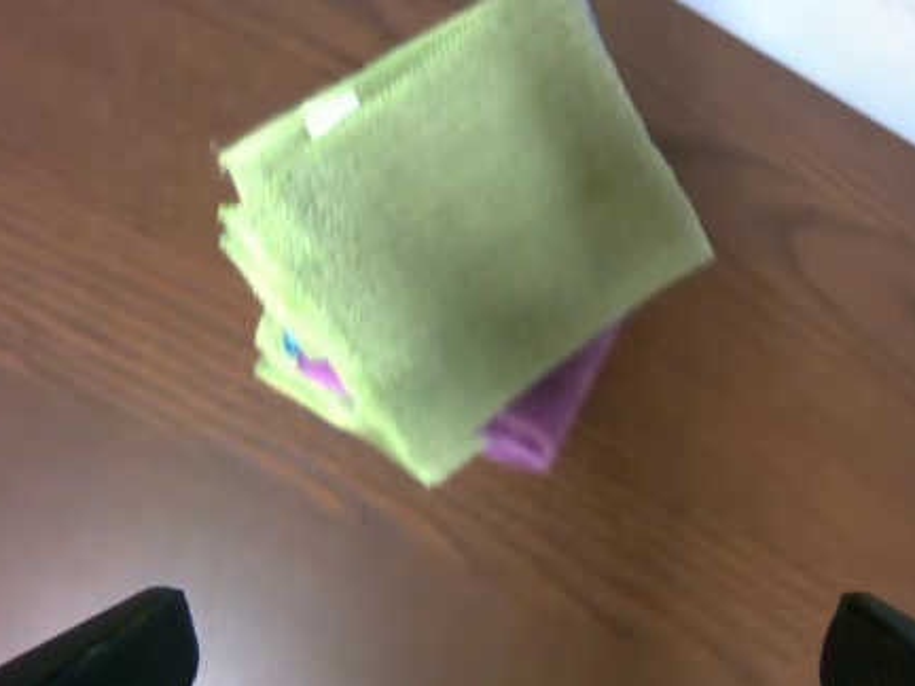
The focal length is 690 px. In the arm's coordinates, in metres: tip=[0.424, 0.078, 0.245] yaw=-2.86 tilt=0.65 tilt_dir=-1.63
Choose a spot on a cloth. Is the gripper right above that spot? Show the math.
Cloth: at (458, 229)
Where the gripper would land: (372, 524)
Gap right in the picture ≈ 0.016 m
Gap up in the picture ≈ 0.105 m
Picture right, in the arm's axes = (cos(yaw), sin(yaw)) = (cos(-2.86), sin(-2.86)) = (-0.961, -0.278)
Picture up, in the arm's axes = (-sin(yaw), cos(yaw)) = (0.278, -0.961)
Move = gap right * picture right + gap up * picture up = 0.016 * (-0.961, -0.278) + 0.105 * (0.278, -0.961) = (0.014, -0.105) m
Target = tip + move = (0.424, 0.078) + (0.014, -0.105) = (0.438, -0.027) m
Distance to move = sqrt(0.014^2 + (-0.105)^2) = 0.106 m
Lined up (within 0.02 m)? 0.106 >= 0.02, so no
